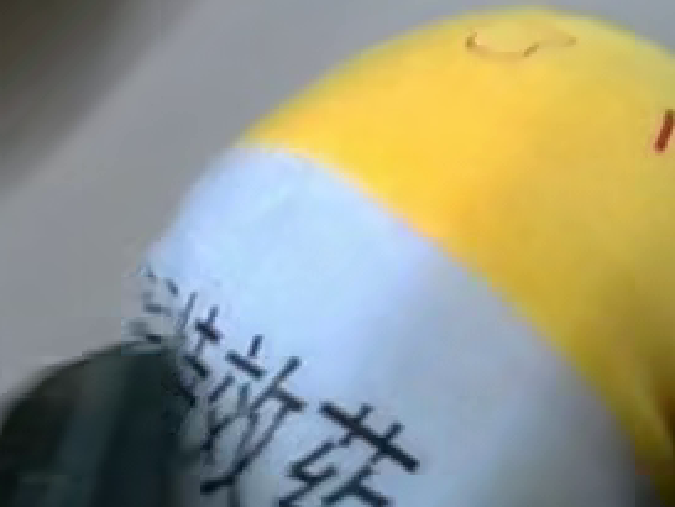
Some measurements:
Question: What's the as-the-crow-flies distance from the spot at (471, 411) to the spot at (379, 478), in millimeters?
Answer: around 9 mm

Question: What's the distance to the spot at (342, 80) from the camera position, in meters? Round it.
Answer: around 0.10 m

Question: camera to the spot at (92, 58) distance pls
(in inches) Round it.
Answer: around 7 in

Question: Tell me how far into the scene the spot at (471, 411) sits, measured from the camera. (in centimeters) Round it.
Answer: around 8 cm

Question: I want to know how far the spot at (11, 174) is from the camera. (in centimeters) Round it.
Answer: around 17 cm

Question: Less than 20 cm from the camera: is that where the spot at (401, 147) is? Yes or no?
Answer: yes

